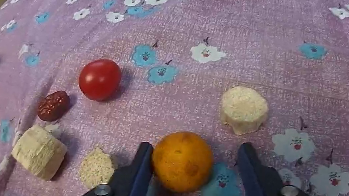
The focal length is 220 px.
I'm curious how wide the orange near (183,162) is. I need it in centimeters. Answer: 3.1
Tell me the distance between the camera and the orange near (183,162). I need it in centimeters. Answer: 10.2
